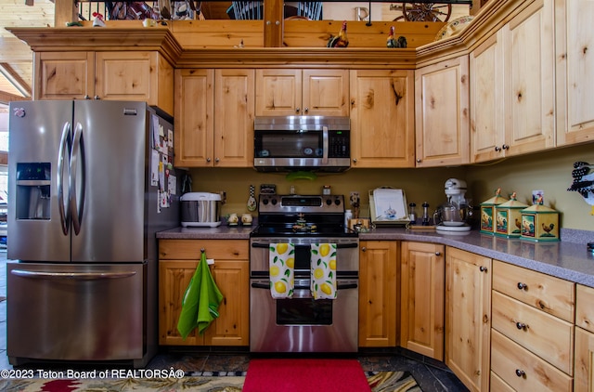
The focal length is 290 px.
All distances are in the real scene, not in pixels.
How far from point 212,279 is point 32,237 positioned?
3.87 ft

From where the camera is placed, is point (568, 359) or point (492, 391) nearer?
point (568, 359)

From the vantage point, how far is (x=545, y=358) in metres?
1.12

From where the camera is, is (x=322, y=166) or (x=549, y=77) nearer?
(x=549, y=77)

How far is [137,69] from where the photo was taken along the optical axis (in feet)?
6.97

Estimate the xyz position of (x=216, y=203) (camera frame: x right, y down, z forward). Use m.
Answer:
(-0.69, 0.07, 2.50)

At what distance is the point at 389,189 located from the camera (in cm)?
262

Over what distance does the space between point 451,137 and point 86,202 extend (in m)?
2.60

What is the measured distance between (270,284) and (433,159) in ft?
5.18

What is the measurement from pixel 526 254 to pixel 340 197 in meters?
1.49

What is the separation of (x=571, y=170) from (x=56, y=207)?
314 centimetres

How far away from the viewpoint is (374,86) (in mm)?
2391

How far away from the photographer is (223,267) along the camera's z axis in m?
2.07

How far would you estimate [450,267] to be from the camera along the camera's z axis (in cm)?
182

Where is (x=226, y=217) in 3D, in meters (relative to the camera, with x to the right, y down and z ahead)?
(-0.64, 0.20, 2.64)

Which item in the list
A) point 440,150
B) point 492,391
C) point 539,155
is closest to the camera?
point 492,391

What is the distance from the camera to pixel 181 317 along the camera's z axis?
1.99m

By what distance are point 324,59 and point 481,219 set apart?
1.73 metres

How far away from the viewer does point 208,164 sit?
2393mm

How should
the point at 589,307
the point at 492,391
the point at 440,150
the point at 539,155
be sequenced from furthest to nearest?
the point at 440,150 > the point at 539,155 > the point at 492,391 > the point at 589,307

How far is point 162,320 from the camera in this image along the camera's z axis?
208cm

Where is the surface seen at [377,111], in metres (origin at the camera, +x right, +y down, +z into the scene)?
(0.66, -0.70, 2.39)

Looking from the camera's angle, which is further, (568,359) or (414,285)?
(414,285)
